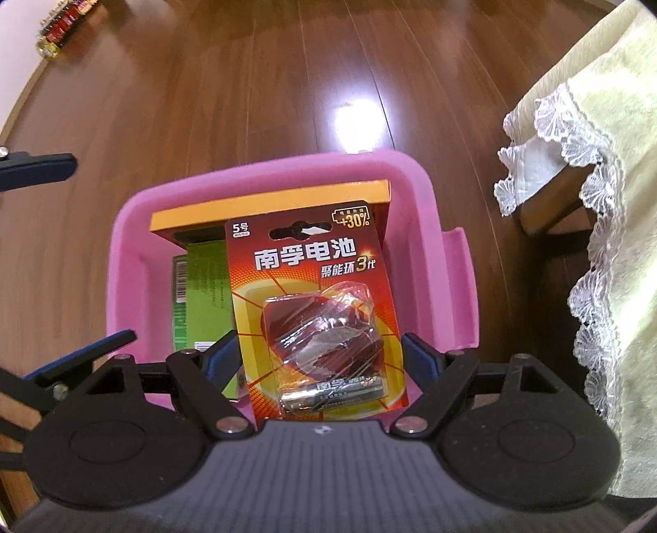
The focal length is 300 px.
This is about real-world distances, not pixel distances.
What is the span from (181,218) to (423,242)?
0.522 ft

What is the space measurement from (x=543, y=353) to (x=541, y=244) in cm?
19.2

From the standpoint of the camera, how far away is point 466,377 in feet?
0.24

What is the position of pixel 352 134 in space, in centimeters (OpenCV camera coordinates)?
(6.0, -24.3, 55.4)

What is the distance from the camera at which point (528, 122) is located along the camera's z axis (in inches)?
12.59

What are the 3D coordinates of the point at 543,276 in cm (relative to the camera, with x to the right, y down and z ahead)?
(38.7, 2.8, 43.2)

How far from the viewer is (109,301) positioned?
0.614ft

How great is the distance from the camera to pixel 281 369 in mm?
122

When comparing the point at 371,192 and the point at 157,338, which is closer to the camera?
the point at 371,192

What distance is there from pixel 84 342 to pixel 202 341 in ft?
2.06

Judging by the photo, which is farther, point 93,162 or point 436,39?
point 93,162

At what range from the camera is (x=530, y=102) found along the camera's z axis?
302mm

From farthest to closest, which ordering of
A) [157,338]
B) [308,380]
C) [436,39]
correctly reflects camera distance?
[436,39], [157,338], [308,380]

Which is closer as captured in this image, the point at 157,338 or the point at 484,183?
the point at 157,338

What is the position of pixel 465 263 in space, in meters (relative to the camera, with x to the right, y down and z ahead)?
(0.094, 0.003, 0.183)

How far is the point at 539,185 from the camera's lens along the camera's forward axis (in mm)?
300

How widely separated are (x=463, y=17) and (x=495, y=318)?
83.5 centimetres

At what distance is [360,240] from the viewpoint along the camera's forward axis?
14.3cm

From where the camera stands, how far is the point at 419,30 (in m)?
0.61

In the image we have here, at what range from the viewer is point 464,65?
55.9 centimetres

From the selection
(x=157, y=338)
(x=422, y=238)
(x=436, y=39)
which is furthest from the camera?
(x=436, y=39)

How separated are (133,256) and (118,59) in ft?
4.09

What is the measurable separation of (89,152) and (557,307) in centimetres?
125.7
